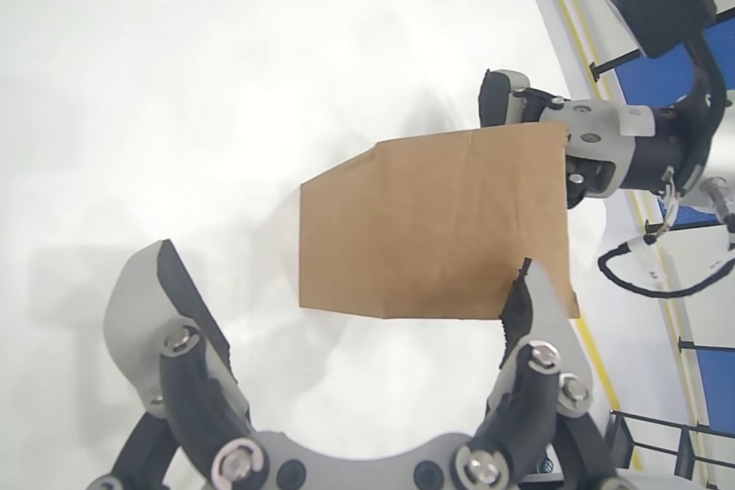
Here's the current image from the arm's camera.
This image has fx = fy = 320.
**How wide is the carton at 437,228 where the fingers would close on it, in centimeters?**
About 7.4 cm.

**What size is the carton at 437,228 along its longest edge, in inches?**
About 5.3 in.

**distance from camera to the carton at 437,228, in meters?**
About 0.126 m.

